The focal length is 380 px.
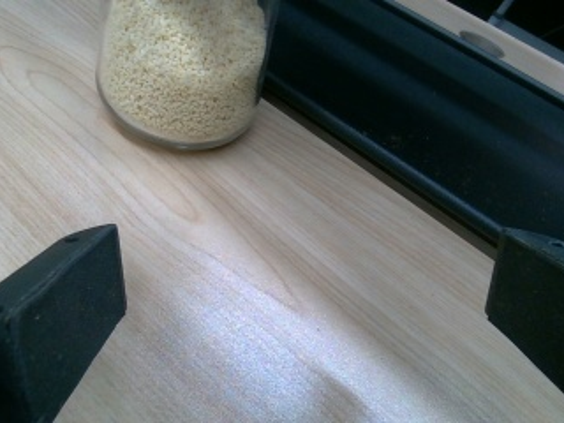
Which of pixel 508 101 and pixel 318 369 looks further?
pixel 508 101

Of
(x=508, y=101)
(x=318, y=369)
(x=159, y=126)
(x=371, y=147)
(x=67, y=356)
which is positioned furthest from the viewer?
(x=508, y=101)

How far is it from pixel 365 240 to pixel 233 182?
57 millimetres

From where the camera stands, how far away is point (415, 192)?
18.0cm

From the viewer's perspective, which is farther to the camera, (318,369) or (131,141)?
(131,141)

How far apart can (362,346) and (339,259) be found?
3.2 centimetres

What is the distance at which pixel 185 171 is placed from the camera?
14.8cm

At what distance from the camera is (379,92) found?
195 mm

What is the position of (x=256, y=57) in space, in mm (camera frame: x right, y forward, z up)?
(-10, 143, 58)

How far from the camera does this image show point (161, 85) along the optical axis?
132 mm

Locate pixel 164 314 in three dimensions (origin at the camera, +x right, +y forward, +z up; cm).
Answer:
(-3.4, 11.0, -3.0)

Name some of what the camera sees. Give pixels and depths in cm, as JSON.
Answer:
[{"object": "grain jar", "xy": [184, 66], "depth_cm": 13.1}]

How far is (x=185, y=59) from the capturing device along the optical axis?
0.13 m

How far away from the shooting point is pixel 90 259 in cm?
7.0

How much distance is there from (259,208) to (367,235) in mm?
45

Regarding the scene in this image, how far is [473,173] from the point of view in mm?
178

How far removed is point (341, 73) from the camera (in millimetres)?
198

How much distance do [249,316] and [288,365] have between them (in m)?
0.02
